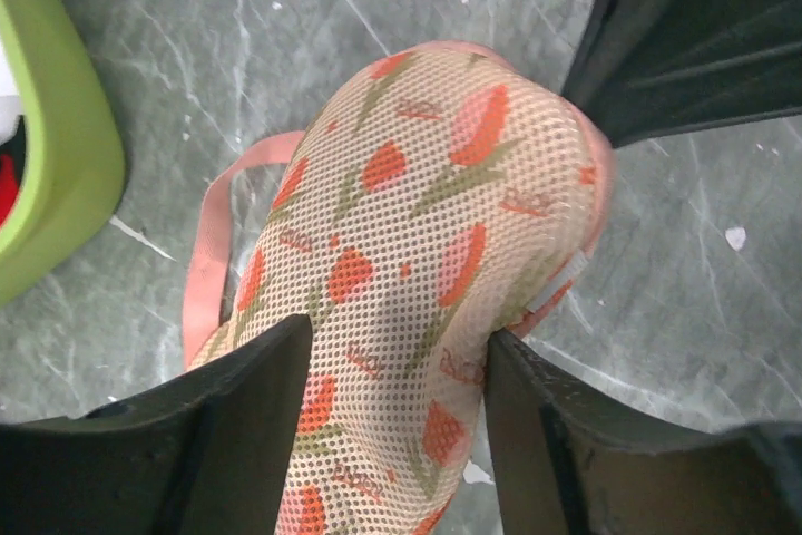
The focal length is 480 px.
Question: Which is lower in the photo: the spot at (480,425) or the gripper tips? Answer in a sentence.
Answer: The spot at (480,425) is lower in the photo.

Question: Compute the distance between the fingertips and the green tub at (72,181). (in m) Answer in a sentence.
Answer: The green tub is located 0.201 m from the end effector's fingertips.

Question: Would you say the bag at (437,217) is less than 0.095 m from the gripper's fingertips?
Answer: Yes

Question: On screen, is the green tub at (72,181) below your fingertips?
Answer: No.

